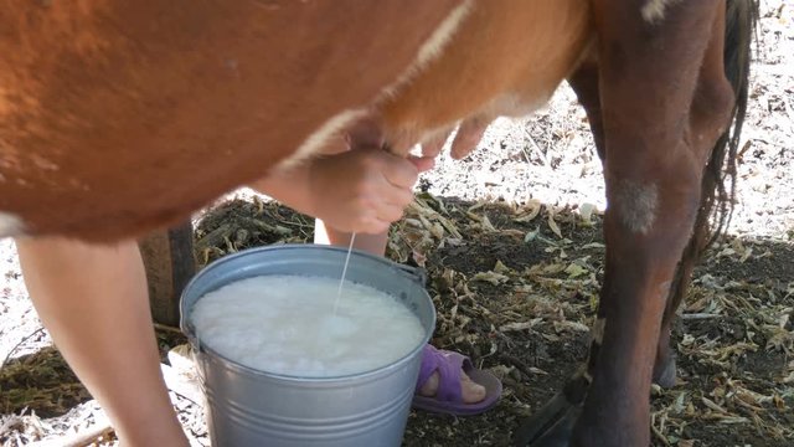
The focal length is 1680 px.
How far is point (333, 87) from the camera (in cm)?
155.8
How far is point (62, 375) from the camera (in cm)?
229.2
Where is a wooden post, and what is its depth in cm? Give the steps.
Position in the image: (168, 270)
Edge pixels: (163, 323), (174, 227)
Size in the image = √((174 - 163)² + (323 - 227)²) = 97 px
Actual size ≈ 13.4 cm
Depth = focal length · actual size / size in the image = 1680 · 13.4 / 97 = 232.1 cm
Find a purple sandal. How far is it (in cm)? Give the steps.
Position in the image: (453, 384)
Edge pixels: (419, 370), (498, 400)
Size in the image = √((498 - 419)² + (400 - 370)²) = 85 px
Actual size ≈ 11.3 cm
Depth = focal length · actual size / size in the image = 1680 · 11.3 / 85 = 223.3 cm
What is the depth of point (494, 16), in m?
1.748
